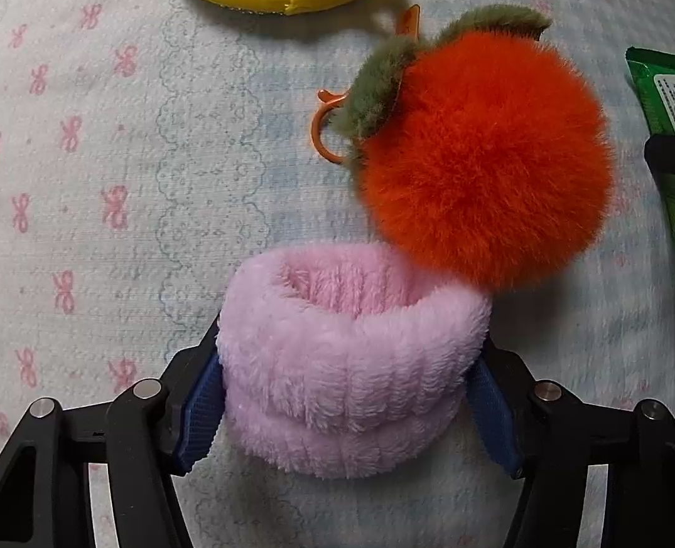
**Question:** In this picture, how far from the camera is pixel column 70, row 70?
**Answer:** about 11.7 centimeters

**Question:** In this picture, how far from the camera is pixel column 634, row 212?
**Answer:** about 13.5 centimeters

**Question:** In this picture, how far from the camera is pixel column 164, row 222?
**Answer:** about 12.0 centimeters

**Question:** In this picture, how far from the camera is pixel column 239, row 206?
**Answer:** about 12.2 centimeters

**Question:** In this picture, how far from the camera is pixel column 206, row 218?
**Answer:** about 12.1 centimeters

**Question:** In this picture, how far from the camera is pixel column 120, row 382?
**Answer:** about 11.5 centimeters

